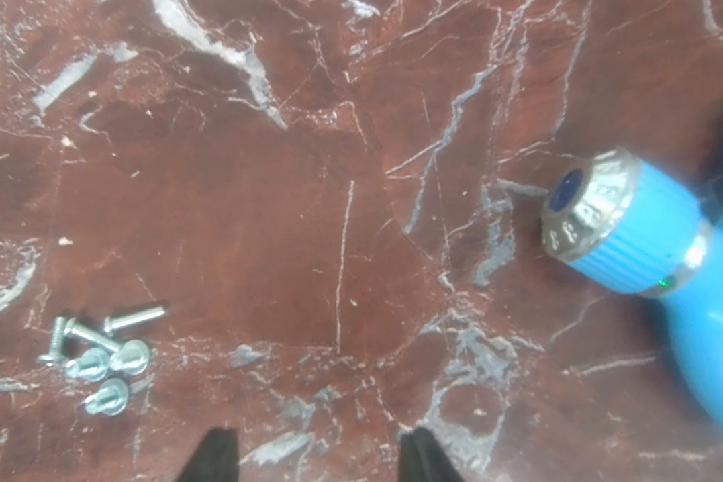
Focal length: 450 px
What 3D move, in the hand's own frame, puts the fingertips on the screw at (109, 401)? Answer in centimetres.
7.7 cm to the left; 5.1 cm down; 5.4 cm forward

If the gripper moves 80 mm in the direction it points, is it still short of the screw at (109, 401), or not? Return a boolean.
False

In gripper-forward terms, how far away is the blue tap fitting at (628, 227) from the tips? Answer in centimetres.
5.2 cm

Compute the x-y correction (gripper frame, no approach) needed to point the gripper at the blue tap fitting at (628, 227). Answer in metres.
0.090 m to the right; 0.020 m up

